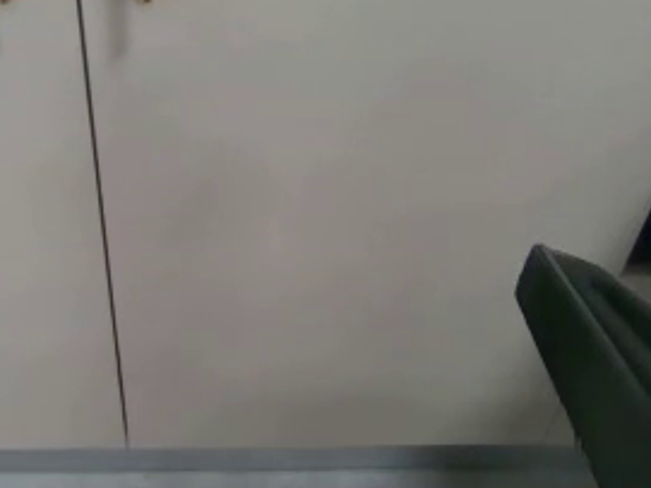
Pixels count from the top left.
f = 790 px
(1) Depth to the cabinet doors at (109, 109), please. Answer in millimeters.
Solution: 527 mm
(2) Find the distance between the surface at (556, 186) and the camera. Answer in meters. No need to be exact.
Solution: 0.63 m
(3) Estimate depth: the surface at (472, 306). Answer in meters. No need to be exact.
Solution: 0.70 m
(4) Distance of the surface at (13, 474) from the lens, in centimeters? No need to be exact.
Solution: 85 cm
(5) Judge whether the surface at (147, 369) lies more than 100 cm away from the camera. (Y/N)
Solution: N
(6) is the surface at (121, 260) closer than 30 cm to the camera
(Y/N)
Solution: N
